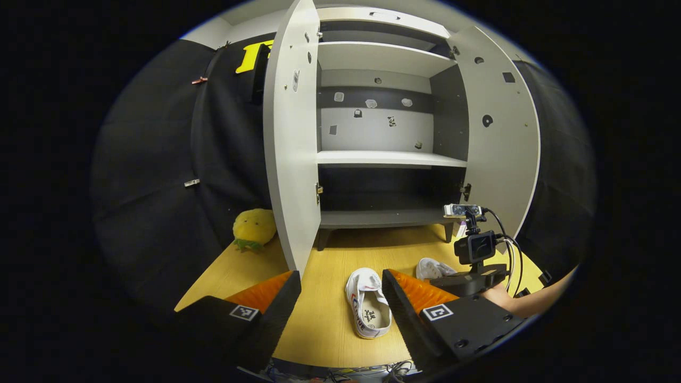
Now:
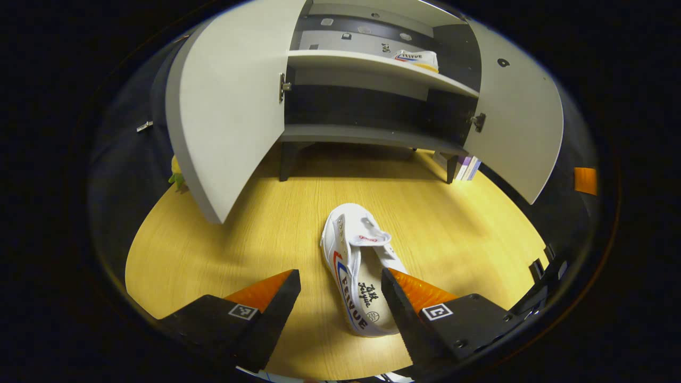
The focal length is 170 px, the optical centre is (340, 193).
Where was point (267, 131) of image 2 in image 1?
[313, 227]
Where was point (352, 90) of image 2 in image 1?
[368, 171]
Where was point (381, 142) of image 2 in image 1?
[387, 224]
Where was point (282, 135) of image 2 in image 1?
[320, 225]
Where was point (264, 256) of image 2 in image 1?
[308, 296]
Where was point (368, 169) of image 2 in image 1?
[382, 239]
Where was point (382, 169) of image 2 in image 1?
[393, 237]
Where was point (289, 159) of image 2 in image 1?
[324, 236]
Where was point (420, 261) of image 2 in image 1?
hidden
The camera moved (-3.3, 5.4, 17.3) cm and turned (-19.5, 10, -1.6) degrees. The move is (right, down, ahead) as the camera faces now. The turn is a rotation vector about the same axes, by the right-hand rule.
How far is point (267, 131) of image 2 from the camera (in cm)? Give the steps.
In image 1: (313, 227)
Lens distortion: too large to triangulate
Depth by eye: about 20.2 cm
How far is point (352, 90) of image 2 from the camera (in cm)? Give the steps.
In image 1: (368, 171)
Lens distortion: too large to triangulate
Depth by eye: about 47.2 cm
